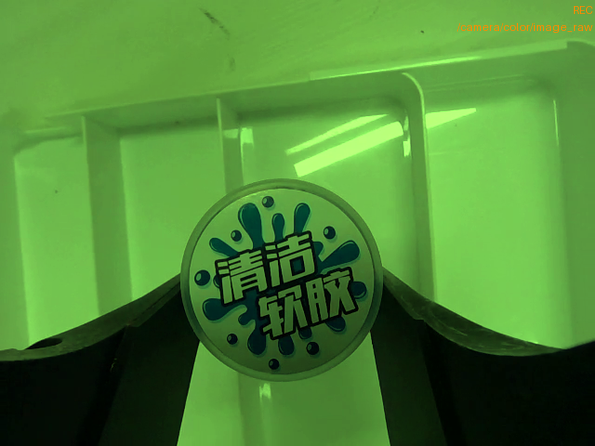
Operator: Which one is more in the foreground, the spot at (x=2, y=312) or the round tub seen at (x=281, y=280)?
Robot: round tub seen at (x=281, y=280)
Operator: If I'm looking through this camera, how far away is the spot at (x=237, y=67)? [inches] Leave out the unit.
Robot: 9.0
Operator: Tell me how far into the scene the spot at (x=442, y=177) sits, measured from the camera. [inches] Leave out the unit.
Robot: 8.2
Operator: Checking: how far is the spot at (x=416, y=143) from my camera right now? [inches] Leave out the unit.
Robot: 7.9
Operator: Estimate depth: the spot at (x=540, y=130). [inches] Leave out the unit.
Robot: 8.0
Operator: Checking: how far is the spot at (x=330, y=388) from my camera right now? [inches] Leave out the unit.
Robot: 8.6
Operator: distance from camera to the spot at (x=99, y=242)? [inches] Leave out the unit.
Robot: 8.3
